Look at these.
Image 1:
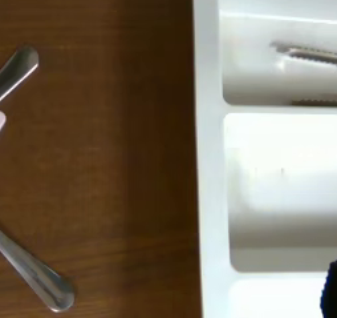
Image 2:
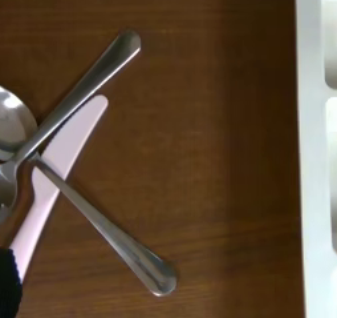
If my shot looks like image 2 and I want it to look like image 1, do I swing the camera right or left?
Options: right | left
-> right
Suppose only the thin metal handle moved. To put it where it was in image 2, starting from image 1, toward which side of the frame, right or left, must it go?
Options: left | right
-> right
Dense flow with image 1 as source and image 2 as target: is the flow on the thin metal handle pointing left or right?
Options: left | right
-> right
